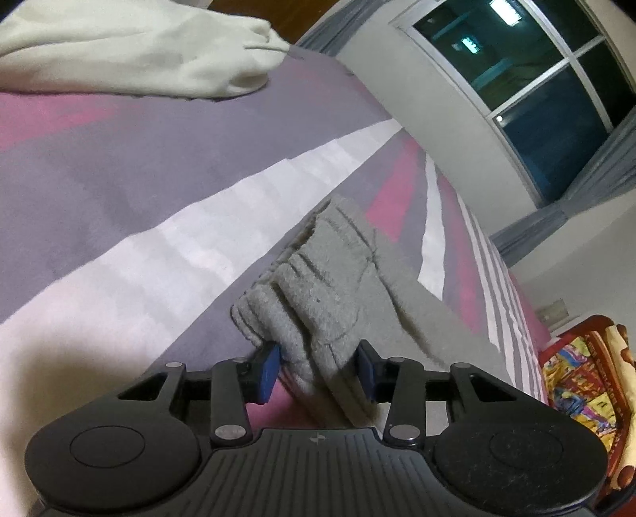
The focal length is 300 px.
<question>I'd like the distance from the camera to pixel (129,286). Round it.</question>
<answer>0.12 meters</answer>
<question>Measure pixel (136,377) to pixel (490,332), straight line. Round it.</question>
<answer>0.57 meters</answer>
<question>Depth estimate for pixel (305,337), please. Round it.</question>
<answer>0.14 meters</answer>
<question>Camera-to-pixel (465,241) range? Round it.</question>
<answer>0.73 meters</answer>
<question>Pixel (216,181) is how far from the camera? Round it.</question>
<answer>0.21 meters</answer>
<question>Which is closer to where the photo was taken from, pixel (490,332) or pixel (236,318)?</question>
<answer>Pixel (236,318)</answer>
<question>How far from pixel (129,286) is pixel (305,337)? Round it.</question>
<answer>0.09 meters</answer>
